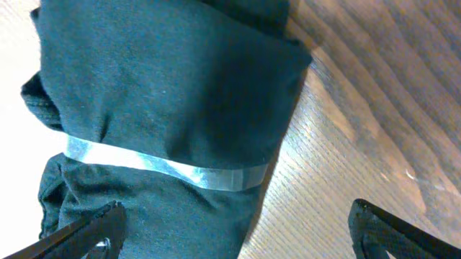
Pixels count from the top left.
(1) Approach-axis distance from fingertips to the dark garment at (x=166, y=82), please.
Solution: That'd be 4.1 centimeters.
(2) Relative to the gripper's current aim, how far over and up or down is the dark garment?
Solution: 3.1 centimeters left and 4.3 centimeters up should do it.
